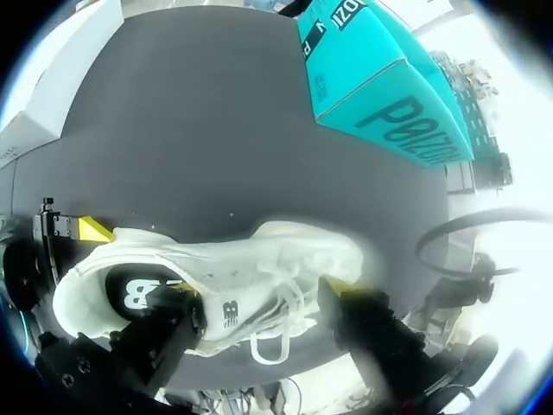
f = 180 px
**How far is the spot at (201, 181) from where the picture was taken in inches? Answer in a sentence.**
Along the camera's viewing axis, the spot at (201, 181) is 7.1 inches out.

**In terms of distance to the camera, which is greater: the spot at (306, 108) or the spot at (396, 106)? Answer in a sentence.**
Between the spot at (306, 108) and the spot at (396, 106), the object deeper in the scene is the spot at (306, 108).

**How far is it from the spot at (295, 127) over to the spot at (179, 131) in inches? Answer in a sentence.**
The spot at (295, 127) and the spot at (179, 131) are 5.6 inches apart.

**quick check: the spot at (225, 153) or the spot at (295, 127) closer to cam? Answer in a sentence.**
Of the spot at (225, 153) and the spot at (295, 127), the one in front from the camera's view is the spot at (225, 153).

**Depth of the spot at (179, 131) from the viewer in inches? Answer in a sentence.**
From the look of it, the spot at (179, 131) is 6.8 inches from the camera.

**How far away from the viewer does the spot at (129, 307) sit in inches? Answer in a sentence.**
The scene depth at the spot at (129, 307) is 4.3 inches.

